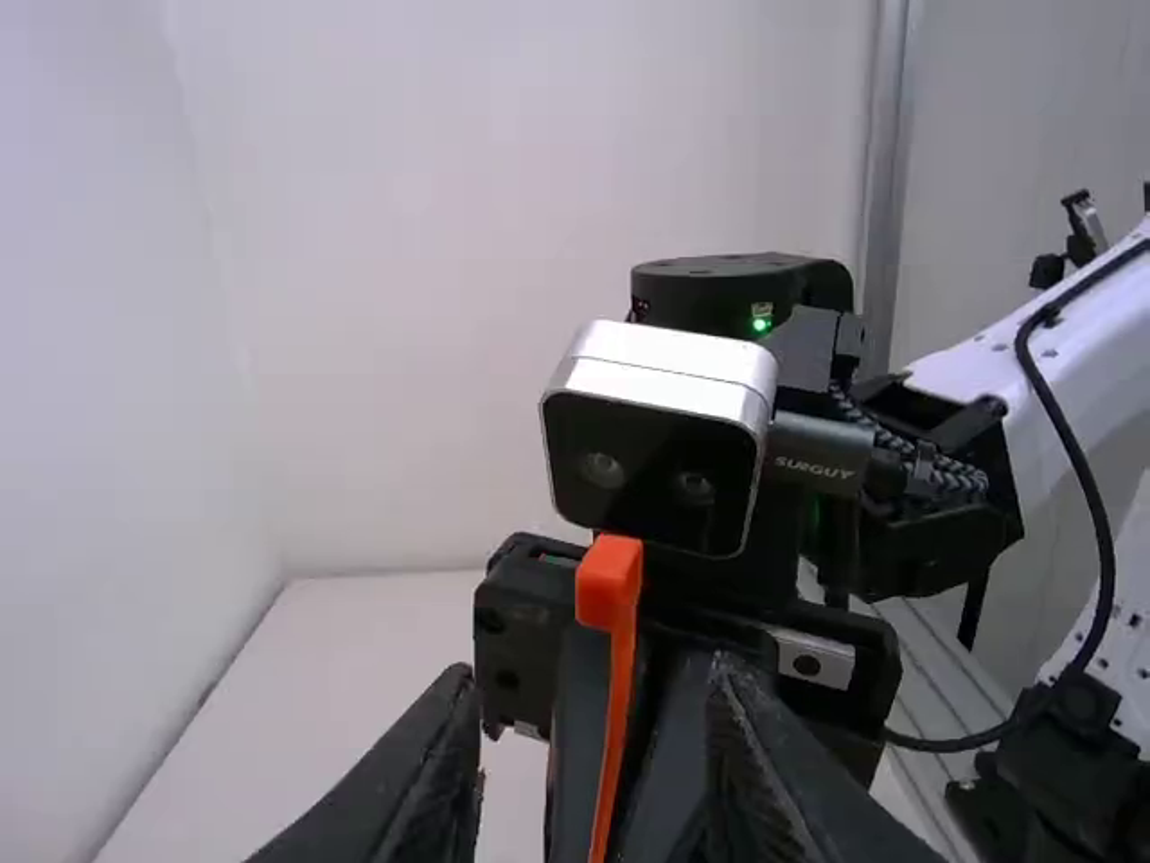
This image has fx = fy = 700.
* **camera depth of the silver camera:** 13.0 centimetres
